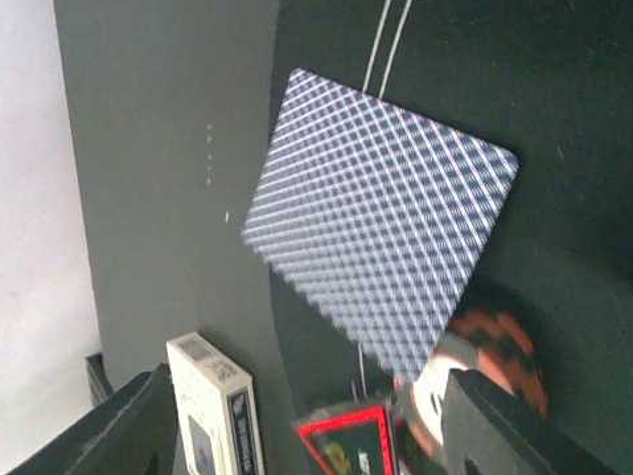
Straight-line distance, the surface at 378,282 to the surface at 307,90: 6 centimetres.
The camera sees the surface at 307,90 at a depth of 16 centimetres.
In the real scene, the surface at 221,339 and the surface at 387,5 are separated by 20 centimetres, point to point.
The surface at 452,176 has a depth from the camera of 12 centimetres.
